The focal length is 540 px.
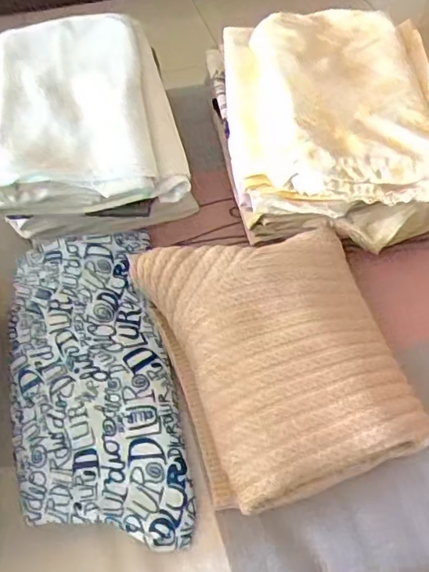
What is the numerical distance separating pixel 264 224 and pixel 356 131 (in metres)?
0.123

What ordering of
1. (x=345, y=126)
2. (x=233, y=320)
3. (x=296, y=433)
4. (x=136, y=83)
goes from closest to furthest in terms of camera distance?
(x=296, y=433), (x=233, y=320), (x=345, y=126), (x=136, y=83)

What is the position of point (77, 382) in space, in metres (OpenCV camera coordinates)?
(-0.112, 0.079, 0.452)

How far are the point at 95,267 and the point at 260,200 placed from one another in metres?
0.172

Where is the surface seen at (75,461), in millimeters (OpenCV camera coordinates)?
(-105, 133, 421)

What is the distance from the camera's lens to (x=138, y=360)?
0.471m

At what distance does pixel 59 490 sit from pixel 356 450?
0.221 metres

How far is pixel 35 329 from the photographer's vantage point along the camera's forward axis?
48.2 centimetres

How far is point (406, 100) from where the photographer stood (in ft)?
1.697

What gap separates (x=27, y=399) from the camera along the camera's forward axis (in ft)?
1.460

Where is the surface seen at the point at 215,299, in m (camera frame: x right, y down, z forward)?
(0.001, 0.012, 0.463)

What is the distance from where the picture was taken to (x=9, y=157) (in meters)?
0.514

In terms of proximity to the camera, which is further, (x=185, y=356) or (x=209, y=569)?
(x=185, y=356)

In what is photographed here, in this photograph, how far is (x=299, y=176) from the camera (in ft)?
1.581

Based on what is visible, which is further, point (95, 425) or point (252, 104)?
point (252, 104)

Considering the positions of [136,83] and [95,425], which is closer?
[95,425]

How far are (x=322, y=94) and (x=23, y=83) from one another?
1.039ft

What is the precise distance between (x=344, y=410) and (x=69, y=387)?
8.68 inches

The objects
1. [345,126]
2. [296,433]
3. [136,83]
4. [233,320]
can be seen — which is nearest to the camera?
[296,433]

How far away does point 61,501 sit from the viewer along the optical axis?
0.408 metres

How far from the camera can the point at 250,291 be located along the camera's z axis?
1.539 ft

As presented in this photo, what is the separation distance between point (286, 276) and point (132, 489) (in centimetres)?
21.4

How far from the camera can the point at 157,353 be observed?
1.596 feet
